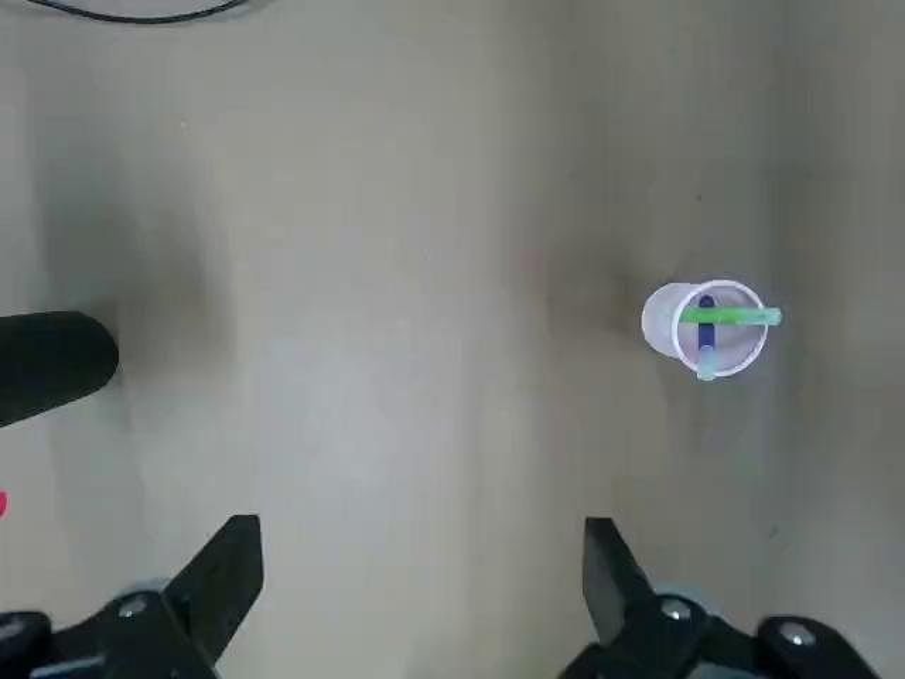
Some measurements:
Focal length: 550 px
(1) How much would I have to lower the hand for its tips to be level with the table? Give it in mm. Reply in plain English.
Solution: The tips are 450 mm up.
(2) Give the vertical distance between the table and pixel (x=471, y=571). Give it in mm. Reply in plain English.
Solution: Its height is 0 mm.
